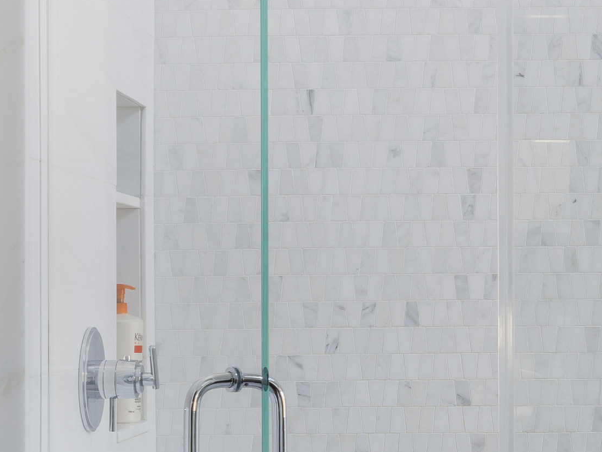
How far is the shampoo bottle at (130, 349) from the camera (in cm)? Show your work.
Edge pixels: (132, 284), (130, 428)
Real span ≈ 17.9 cm
Span in pixels = √((132 - 130)² + (428 - 284)²) = 144 px
Focal length ≈ 1340 px
Depth = focal length × real span / span in pixels = 1340 × 17.9 / 144 = 166.6 cm
